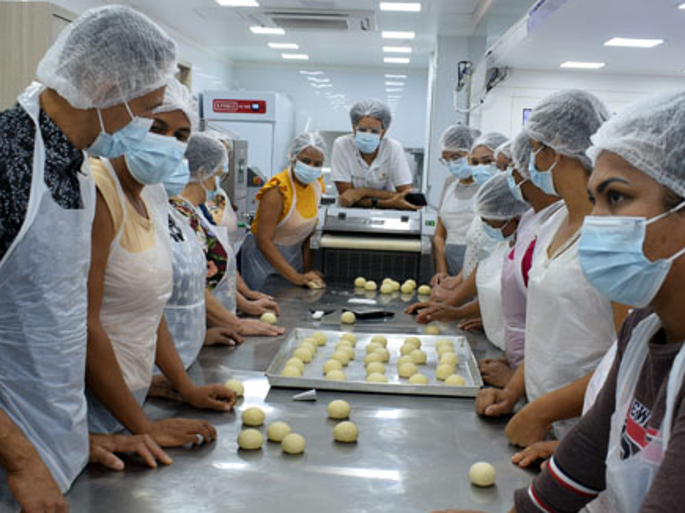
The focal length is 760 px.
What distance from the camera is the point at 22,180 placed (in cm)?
144

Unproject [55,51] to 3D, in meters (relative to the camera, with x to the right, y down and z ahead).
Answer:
(-0.60, -0.43, 1.58)

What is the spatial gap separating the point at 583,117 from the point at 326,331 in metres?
1.39

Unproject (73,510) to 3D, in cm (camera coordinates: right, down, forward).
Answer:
(-53, 50, 147)

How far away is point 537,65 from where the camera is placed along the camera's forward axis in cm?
1030

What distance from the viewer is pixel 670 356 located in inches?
44.1

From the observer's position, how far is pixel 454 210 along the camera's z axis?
4819 mm

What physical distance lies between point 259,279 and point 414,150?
25.5 feet

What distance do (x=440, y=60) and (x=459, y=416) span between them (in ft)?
31.2

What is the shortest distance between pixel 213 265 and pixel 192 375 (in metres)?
0.82

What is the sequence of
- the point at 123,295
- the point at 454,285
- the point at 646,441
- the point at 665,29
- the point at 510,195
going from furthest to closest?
1. the point at 665,29
2. the point at 454,285
3. the point at 510,195
4. the point at 123,295
5. the point at 646,441

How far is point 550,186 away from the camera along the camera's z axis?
7.51ft

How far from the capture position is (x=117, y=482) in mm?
1612

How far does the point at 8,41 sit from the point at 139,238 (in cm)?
286

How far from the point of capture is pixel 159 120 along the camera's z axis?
76.5 inches

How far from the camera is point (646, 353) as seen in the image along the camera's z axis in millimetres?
1202

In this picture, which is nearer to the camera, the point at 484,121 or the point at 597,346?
the point at 597,346

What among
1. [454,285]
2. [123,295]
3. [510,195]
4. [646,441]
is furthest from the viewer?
[454,285]

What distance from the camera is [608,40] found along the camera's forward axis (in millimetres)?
7735

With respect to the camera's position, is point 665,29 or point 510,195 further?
point 665,29

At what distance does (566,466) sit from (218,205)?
3.32 metres

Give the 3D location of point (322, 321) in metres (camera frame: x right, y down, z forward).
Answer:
(-0.09, 0.29, 3.33)

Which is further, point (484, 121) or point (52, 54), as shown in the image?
point (484, 121)
